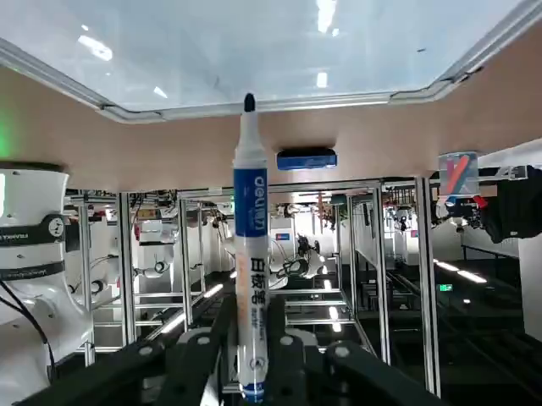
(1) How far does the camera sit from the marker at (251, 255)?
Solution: 131mm
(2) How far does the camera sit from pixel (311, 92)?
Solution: 277mm
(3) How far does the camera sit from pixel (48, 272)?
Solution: 629mm
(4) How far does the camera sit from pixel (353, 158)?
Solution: 702mm
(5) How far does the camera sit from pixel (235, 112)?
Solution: 309mm
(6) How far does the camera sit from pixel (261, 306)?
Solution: 137mm
